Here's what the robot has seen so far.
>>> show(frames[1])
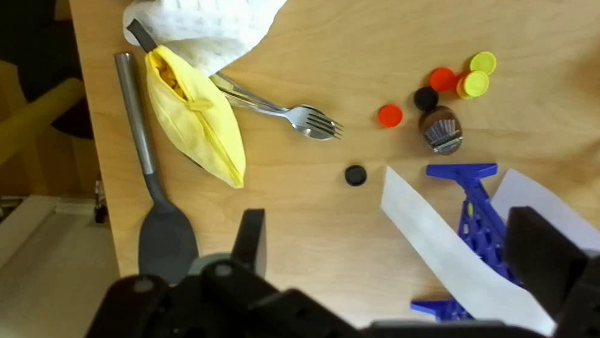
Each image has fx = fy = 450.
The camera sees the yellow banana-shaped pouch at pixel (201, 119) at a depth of 552 mm.
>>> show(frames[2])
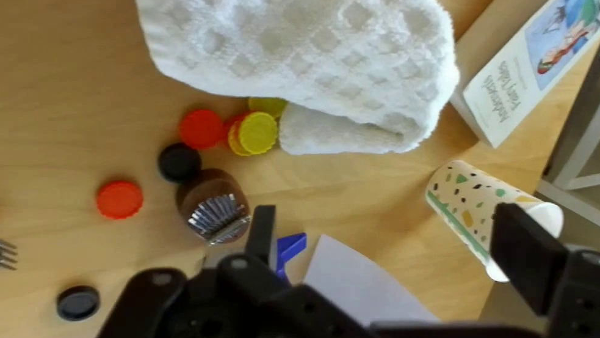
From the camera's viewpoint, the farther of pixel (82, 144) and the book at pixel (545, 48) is the book at pixel (545, 48).
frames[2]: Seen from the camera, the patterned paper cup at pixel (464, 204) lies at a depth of 453 mm.
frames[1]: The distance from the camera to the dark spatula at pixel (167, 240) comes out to 683 mm.
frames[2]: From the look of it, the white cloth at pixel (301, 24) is 245 mm from the camera.
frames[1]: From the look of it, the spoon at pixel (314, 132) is 604 mm from the camera.
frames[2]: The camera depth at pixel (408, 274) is 581 mm.
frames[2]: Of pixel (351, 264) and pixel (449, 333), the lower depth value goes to pixel (449, 333).
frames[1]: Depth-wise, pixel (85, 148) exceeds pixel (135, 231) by 811 mm.
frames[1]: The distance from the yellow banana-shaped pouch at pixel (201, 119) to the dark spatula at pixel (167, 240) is 229 mm.
